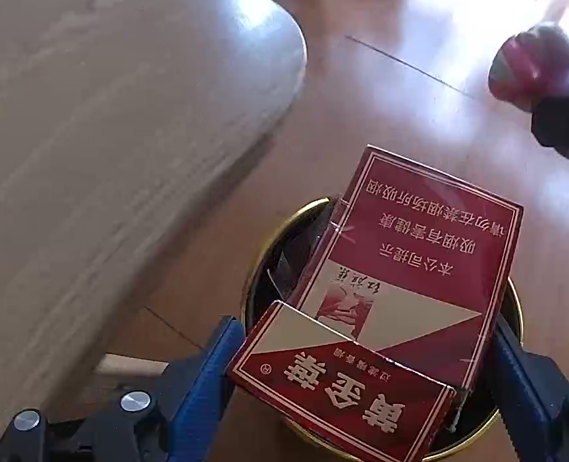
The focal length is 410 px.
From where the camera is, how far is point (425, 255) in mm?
112

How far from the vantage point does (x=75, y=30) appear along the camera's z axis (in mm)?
185

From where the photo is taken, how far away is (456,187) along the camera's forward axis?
0.12m

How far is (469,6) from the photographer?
3.919 feet

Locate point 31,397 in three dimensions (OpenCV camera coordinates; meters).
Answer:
(-0.076, 0.048, 0.095)

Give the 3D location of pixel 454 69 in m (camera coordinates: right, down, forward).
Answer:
(0.438, -0.433, 0.947)

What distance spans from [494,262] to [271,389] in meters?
0.07

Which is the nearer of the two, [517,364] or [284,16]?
[517,364]

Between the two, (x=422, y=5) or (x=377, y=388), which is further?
(x=422, y=5)

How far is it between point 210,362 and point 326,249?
0.05 metres

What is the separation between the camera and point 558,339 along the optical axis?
1.876 ft

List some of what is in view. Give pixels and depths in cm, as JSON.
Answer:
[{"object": "round wooden table", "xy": [25, 118], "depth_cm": 14.9}, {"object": "red cigarette box", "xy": [394, 308], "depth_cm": 10.6}]

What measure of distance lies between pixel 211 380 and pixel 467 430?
0.27 metres

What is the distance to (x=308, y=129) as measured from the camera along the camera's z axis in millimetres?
777

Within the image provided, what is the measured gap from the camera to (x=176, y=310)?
1.873ft

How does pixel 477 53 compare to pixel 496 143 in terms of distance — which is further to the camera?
pixel 477 53

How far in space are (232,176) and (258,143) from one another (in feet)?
0.06

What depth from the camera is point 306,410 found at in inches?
3.77
